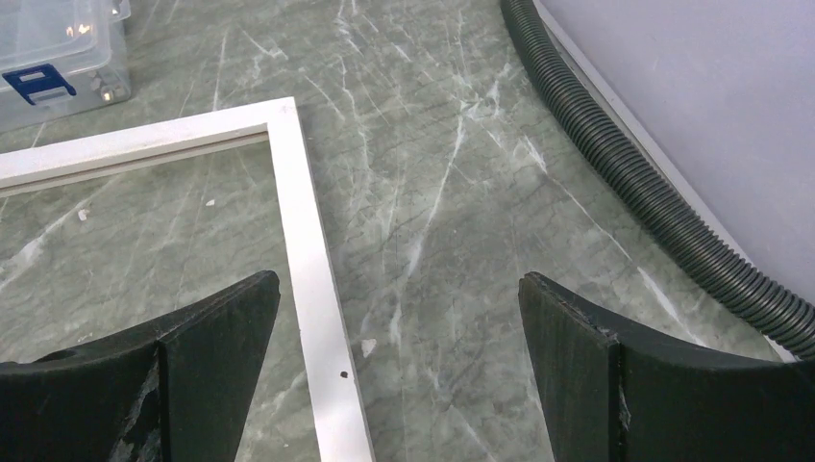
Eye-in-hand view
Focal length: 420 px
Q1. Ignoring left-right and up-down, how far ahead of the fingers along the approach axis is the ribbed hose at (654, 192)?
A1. 8.5 cm

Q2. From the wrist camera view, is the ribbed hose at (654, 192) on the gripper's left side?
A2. no

